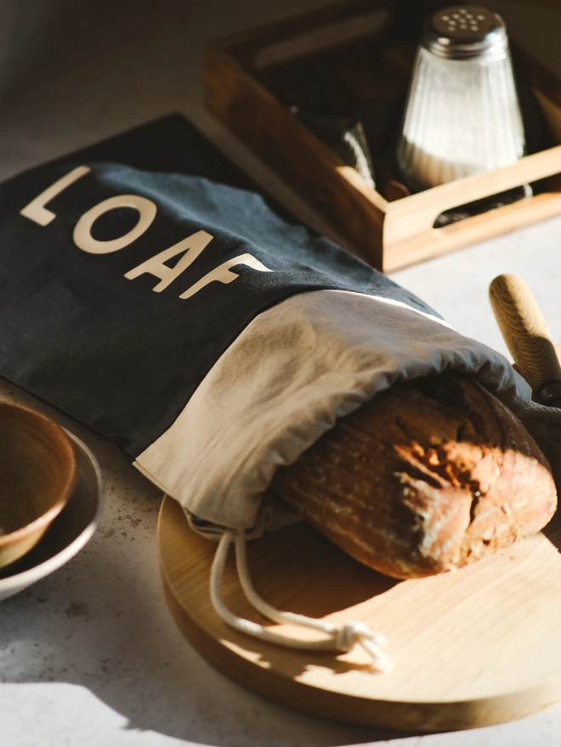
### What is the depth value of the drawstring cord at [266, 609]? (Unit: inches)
~24.0 inches

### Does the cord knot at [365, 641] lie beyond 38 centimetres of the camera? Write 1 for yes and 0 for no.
1

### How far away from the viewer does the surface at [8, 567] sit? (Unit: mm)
~599 millimetres

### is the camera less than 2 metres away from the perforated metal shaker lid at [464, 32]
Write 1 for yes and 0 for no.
1

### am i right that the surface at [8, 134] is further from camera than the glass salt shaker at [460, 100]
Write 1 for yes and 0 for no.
1

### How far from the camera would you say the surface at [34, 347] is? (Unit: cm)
~72.7 centimetres

